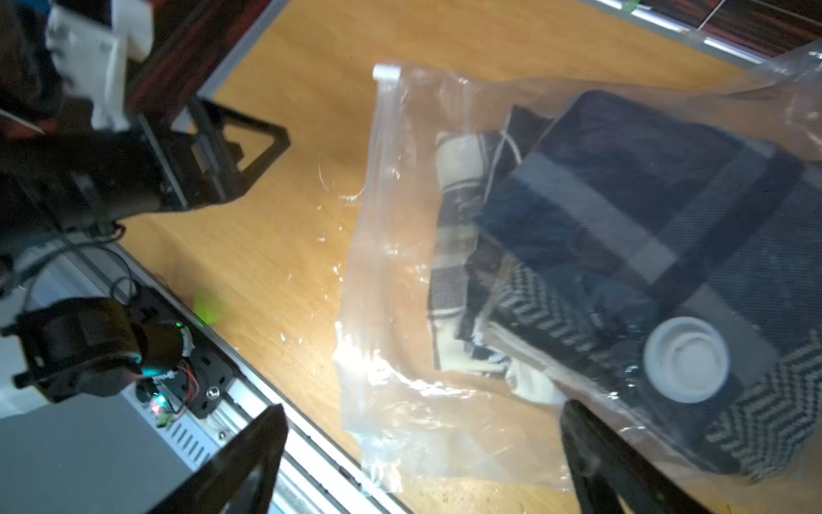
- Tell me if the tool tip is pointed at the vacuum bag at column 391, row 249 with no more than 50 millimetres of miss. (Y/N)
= N
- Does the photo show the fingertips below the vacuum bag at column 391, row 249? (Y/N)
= Y
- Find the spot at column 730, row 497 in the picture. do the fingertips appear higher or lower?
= higher
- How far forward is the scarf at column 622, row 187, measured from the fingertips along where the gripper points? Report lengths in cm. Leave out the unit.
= 17.9
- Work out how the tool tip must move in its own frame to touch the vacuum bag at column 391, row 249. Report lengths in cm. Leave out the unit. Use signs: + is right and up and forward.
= -3.3, -8.4, 30.0
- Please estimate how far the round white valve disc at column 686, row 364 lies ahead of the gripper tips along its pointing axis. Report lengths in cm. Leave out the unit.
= 8.7
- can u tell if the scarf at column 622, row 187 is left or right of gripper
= right
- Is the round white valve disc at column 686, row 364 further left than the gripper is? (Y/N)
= N
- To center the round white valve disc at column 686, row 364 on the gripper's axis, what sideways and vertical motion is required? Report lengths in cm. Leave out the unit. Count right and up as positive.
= 18.9, -6.6
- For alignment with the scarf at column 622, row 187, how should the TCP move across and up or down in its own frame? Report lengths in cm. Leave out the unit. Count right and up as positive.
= 17.3, 2.8
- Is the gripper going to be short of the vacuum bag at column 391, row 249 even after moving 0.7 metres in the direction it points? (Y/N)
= N
